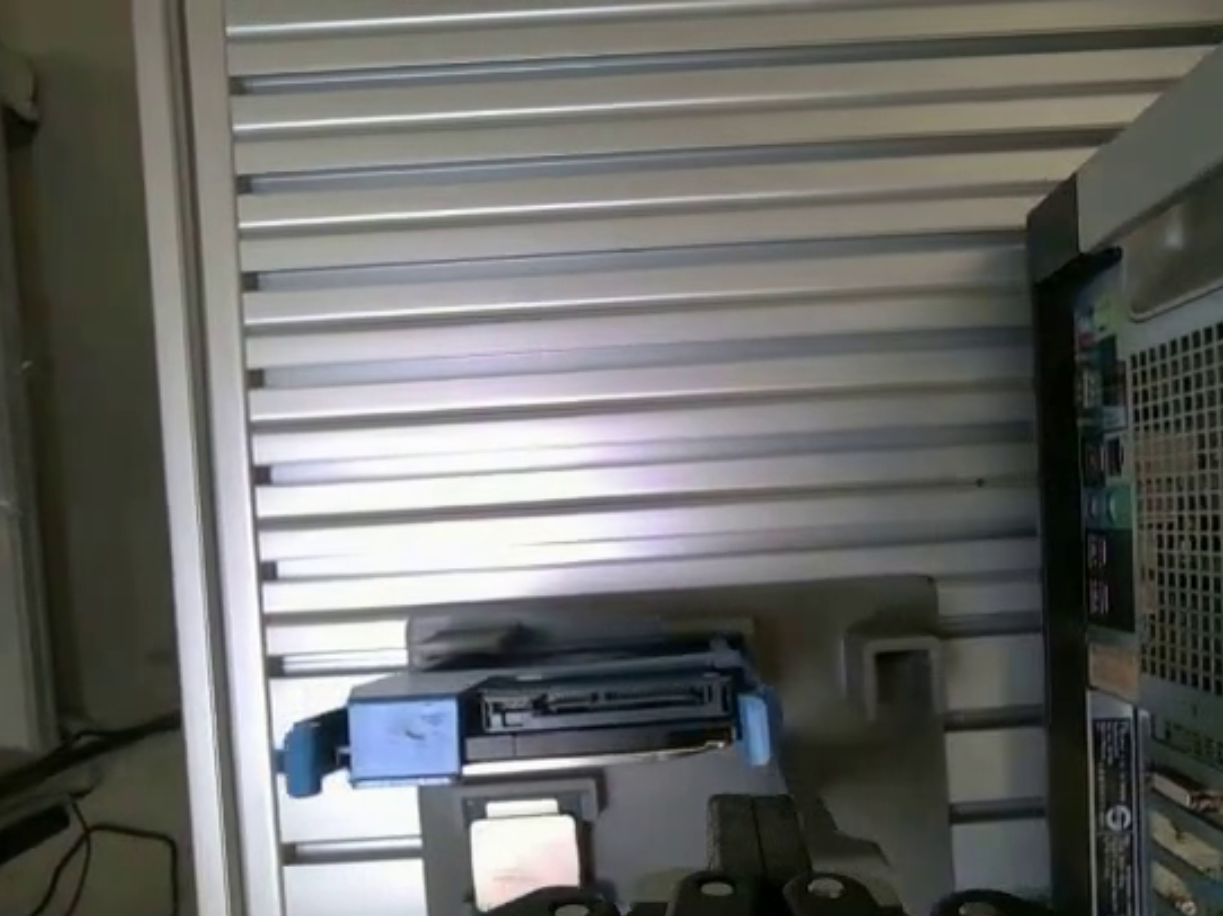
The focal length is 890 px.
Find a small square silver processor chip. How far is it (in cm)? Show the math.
Location: (524, 858)
Opposite edges: (473, 864), (581, 857)
Size in pixels = √((581 − 473)² + (864 − 857)²) = 108 px
Actual size ≈ 4.3 cm
Depth = focal length × actual size / size in pixels = 890 × 4.3 / 108 = 35.4 cm
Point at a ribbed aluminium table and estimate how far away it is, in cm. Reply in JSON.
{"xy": [641, 271], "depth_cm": 36.3}
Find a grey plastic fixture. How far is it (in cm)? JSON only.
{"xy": [890, 768], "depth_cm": 36.7}
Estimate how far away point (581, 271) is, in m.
0.363
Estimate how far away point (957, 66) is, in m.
0.360
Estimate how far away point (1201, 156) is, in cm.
23.6
